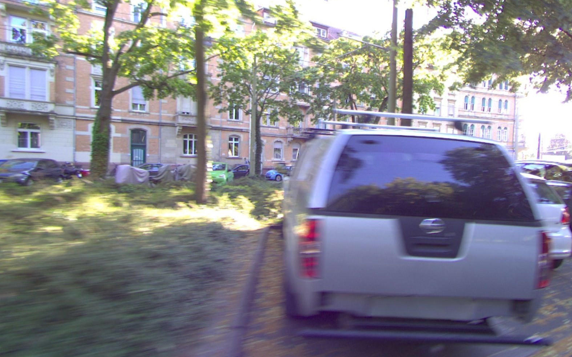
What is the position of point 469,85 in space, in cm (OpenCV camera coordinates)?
(342, -166, 650)

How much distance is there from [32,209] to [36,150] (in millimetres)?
27177

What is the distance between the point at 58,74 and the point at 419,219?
33811 millimetres

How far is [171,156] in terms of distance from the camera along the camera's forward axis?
33.9m

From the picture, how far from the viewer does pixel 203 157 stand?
293 inches

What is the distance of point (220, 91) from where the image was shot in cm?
2367

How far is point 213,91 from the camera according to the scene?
2302cm

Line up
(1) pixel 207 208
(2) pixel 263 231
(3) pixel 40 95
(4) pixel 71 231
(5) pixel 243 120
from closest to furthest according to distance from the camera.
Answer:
(4) pixel 71 231 → (2) pixel 263 231 → (1) pixel 207 208 → (3) pixel 40 95 → (5) pixel 243 120

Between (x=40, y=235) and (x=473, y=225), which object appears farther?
(x=40, y=235)

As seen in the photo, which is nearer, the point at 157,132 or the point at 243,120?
the point at 157,132

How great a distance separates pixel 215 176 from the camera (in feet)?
65.7

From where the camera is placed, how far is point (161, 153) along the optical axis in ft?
110

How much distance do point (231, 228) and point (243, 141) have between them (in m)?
32.2

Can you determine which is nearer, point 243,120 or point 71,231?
point 71,231

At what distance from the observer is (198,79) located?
7211mm

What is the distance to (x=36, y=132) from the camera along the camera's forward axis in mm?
29127

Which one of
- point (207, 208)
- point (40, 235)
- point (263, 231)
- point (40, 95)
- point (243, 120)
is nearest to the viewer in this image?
point (40, 235)

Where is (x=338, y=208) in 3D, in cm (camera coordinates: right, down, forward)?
(34, 19, 231)

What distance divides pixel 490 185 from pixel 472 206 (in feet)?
1.29

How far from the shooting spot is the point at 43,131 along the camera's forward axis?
2881 cm

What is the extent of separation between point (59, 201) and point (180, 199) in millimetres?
2078

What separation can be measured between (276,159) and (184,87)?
18699mm

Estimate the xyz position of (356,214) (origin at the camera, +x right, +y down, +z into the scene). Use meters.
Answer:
(0.46, 0.23, 2.33)
